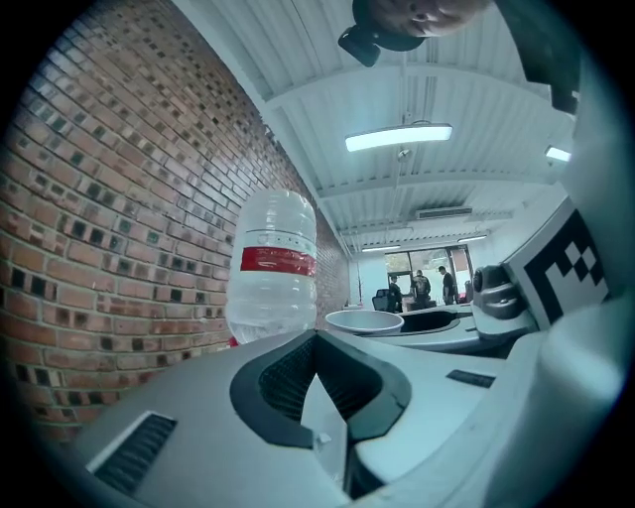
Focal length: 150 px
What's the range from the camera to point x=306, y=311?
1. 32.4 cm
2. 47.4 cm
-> 1
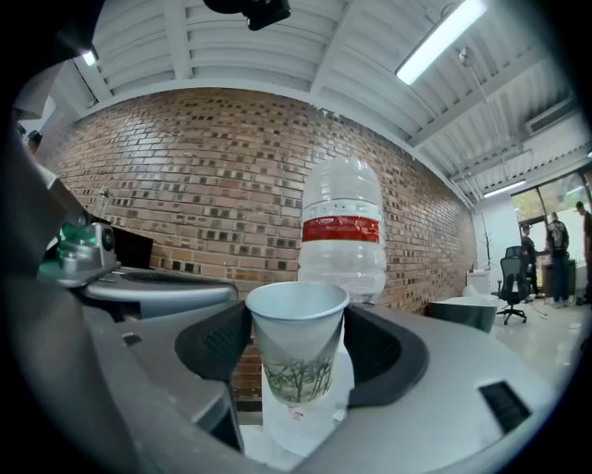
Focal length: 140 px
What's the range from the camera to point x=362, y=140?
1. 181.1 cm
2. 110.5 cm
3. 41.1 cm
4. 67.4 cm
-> 2
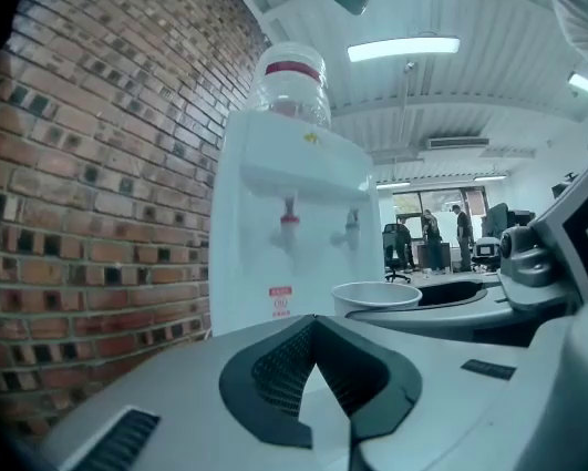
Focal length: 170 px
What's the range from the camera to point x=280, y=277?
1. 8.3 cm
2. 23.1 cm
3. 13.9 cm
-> 2
